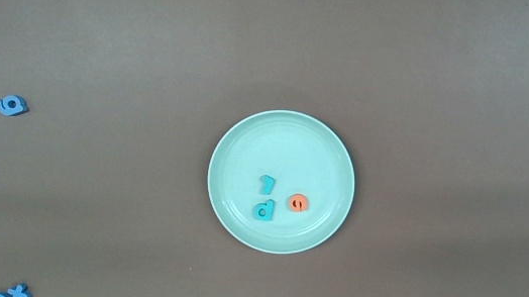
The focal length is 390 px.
Input: Any idea how wide the plate is? A rough figure will do.
Output: About 20 centimeters across.
Input: how far away is the plate from the camera in this shot
A rough figure will do.
Output: Roughly 54 centimeters from the viewpoint.
